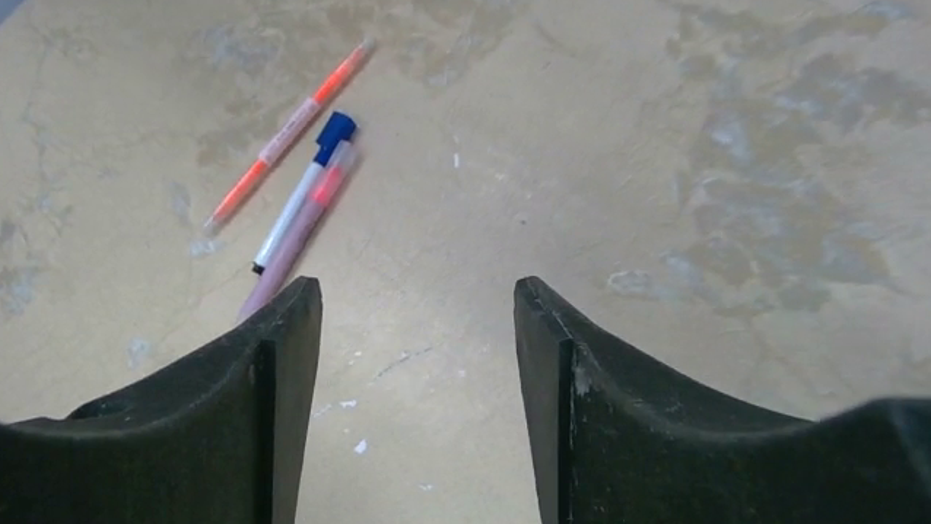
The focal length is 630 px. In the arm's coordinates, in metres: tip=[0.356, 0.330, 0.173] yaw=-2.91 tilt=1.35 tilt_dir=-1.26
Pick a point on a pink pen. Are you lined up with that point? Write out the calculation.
Pink pen: pixel (331, 178)
Spot straight below the gripper: (525, 401)
Gap right in the image ≈ -0.099 m
Gap up in the image ≈ 0.127 m
Image right, in the arm's axes = (cos(yaw), sin(yaw)) = (cos(-2.91), sin(-2.91)) = (-0.973, -0.230)
Image up, in the arm's axes = (-sin(yaw), cos(yaw)) = (0.230, -0.973)
Move = gap right × image right + gap up × image up = -0.099 × (-0.973, -0.230) + 0.127 × (0.230, -0.973) = (0.126, -0.101) m
New position = tip + move = (0.356, 0.330) + (0.126, -0.101) = (0.482, 0.229) m
Length of the move = √(0.126² + (-0.101)²) = 0.161 m
Lined up (within 0.02 m)? 0.161 ≥ 0.02, so no
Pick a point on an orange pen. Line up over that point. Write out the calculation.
Orange pen: pixel (301, 118)
Spot straight below the gripper: (525, 401)
Gap right in the image ≈ -0.122 m
Gap up in the image ≈ 0.171 m
Image right, in the arm's axes = (cos(yaw), sin(yaw)) = (cos(-2.91), sin(-2.91)) = (-0.973, -0.230)
Image up, in the arm's axes = (-sin(yaw), cos(yaw)) = (0.230, -0.973)
Move = gap right × image right + gap up × image up = -0.122 × (-0.973, -0.230) + 0.171 × (0.230, -0.973) = (0.158, -0.138) m
New position = tip + move = (0.356, 0.330) + (0.158, -0.138) = (0.514, 0.192) m
Length of the move = √(0.158² + (-0.138)²) = 0.210 m
Lined up before the move (within 0.02 m)? 0.210 ≥ 0.02, so no
